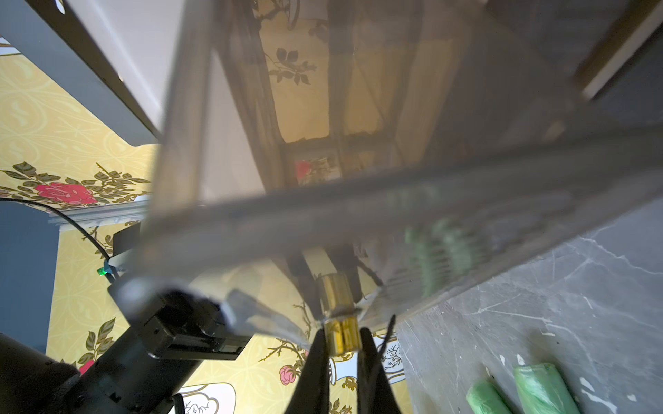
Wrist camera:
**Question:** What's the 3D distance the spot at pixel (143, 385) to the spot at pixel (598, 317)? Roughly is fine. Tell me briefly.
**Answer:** About 0.34 metres apart.

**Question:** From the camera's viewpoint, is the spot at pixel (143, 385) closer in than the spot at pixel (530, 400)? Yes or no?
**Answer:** Yes.

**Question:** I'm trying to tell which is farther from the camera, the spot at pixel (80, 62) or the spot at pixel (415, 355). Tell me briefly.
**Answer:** The spot at pixel (415, 355) is the more distant one.

